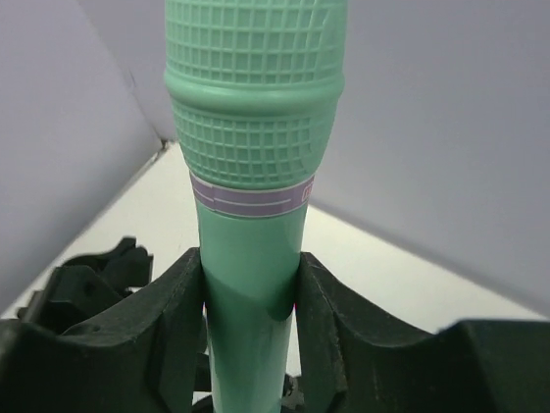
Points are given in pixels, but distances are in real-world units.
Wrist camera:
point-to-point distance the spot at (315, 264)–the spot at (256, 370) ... 0.045 m
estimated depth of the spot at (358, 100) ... 0.443 m
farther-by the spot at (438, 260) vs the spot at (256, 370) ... 0.457 m
